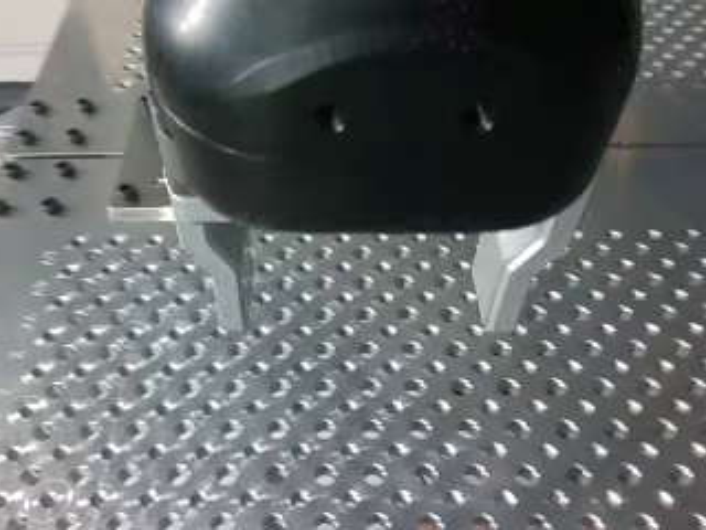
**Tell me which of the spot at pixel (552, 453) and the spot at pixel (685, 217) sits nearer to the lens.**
the spot at pixel (552, 453)

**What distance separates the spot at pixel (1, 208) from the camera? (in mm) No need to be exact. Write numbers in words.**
three hundred sixty-two millimetres

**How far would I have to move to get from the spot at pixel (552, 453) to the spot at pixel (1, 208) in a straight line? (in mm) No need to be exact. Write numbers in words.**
three hundred eight millimetres

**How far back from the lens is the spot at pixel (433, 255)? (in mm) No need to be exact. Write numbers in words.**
three hundred forty-eight millimetres

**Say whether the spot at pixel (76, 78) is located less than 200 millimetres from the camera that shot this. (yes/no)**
no

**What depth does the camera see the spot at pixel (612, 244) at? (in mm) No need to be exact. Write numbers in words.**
three hundred fifty-three millimetres

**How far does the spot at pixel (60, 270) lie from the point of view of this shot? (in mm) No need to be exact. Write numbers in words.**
three hundred thirty-eight millimetres

